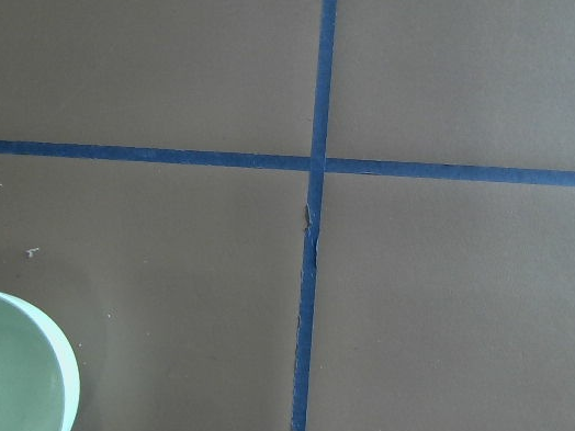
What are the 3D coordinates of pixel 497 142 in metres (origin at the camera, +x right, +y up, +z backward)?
(0.144, 0.050, -0.347)

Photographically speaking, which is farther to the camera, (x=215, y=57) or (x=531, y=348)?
(x=215, y=57)

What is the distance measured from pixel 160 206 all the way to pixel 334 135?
13.3cm

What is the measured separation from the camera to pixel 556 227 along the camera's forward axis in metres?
0.340

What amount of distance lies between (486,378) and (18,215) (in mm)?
349

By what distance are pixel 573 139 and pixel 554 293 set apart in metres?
0.105

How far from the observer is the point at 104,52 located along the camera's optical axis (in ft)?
1.228

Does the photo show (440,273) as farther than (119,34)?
No

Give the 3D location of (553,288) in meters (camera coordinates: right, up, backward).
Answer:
(0.179, -0.049, -0.337)

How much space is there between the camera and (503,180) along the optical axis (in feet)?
1.132

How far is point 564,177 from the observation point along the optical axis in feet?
1.122

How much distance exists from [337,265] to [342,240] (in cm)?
1.8

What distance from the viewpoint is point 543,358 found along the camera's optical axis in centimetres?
33.5

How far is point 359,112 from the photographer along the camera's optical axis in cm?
35.6

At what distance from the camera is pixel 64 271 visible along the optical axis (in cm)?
36.5

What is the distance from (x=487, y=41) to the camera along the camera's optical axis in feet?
1.157

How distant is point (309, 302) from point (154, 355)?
0.380ft

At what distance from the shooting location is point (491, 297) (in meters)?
0.340

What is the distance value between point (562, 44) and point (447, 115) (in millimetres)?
93

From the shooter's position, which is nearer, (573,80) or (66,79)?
(573,80)

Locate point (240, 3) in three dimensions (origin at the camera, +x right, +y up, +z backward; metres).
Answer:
(-0.033, 0.152, -0.369)
